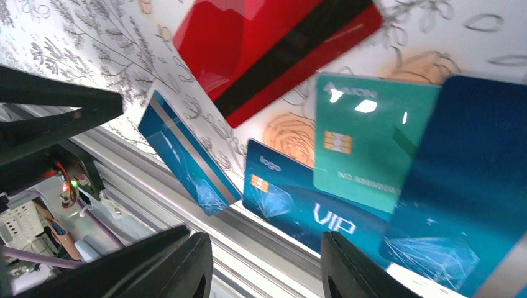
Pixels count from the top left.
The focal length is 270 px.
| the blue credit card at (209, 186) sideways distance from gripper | left 41 mm |
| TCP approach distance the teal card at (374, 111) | 19 mm |
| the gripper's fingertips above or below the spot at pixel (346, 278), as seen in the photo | above |
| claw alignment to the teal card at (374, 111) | right 36 mm, up 44 mm |
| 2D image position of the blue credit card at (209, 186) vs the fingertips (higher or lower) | higher |
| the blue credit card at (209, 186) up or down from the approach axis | down |
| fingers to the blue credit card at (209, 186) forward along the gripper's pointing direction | 80 mm |
